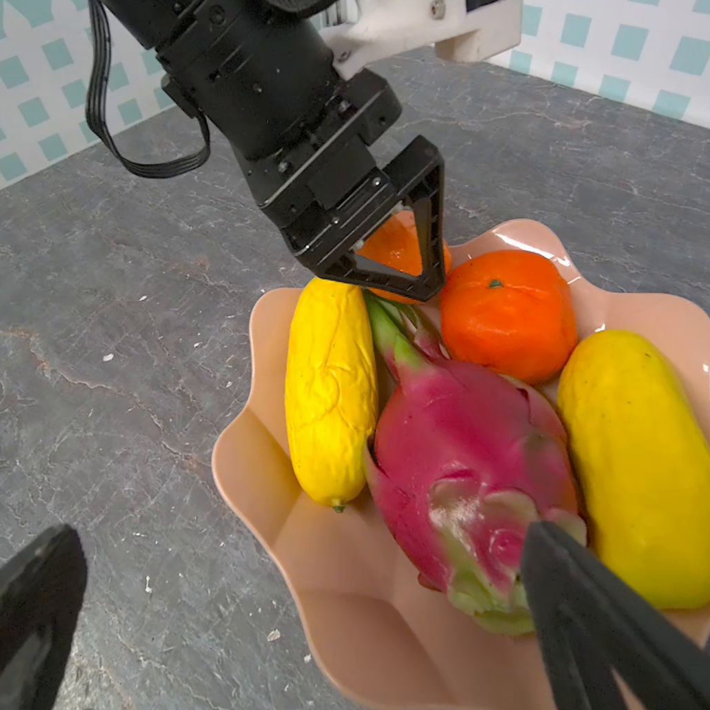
pre-approach fingertip alignment for the fruit bowl at [404, 653] (mm; positive means right and up): (41, -113)
claw tip to the yellow fruit at [642, 458] distance (mm): 159
the magenta dragon fruit at [468, 470] horizontal side vs hand: right
remaining stroke from fingertips to the magenta dragon fruit at [468, 470] (mm): 67
